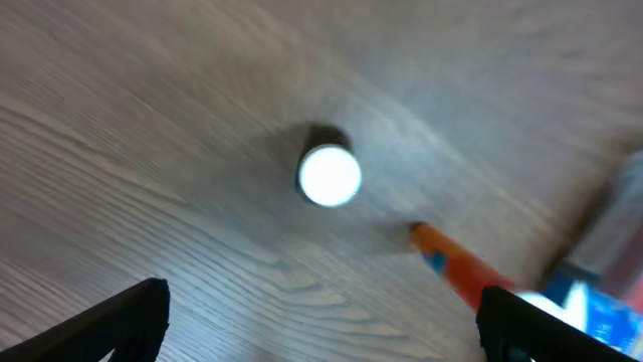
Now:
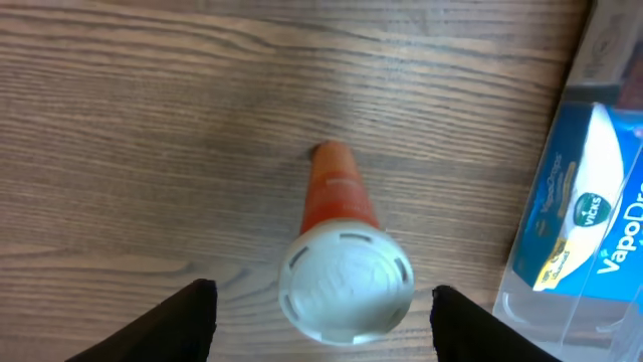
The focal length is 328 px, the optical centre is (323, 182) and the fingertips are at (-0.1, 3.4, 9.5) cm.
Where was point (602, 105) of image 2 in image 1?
[587, 283]
